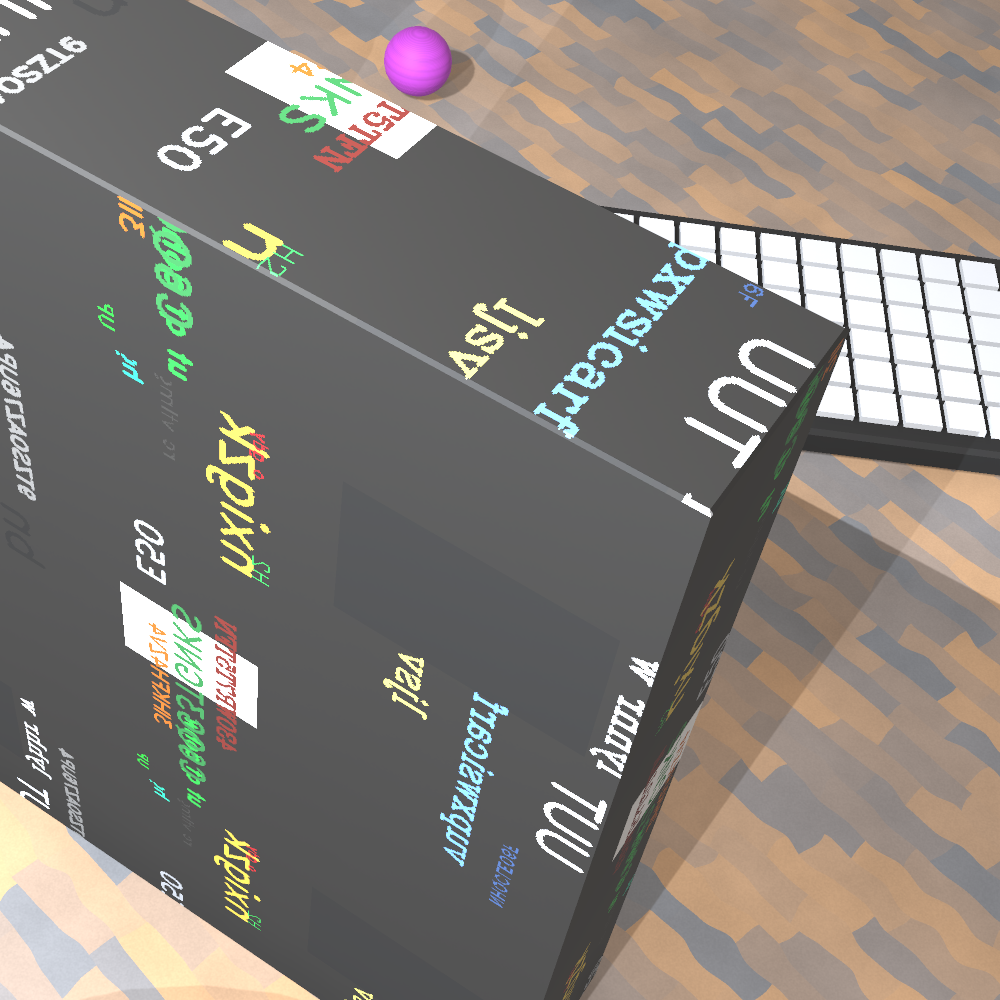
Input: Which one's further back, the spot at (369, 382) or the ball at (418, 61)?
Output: the ball at (418, 61)
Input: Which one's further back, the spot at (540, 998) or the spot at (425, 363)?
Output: the spot at (540, 998)
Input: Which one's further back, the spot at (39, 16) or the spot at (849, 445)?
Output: the spot at (849, 445)
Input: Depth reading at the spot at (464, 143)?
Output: ~33.3cm
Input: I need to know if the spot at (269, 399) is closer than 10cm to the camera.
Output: nope
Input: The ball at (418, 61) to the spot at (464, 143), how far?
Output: ~48.6cm
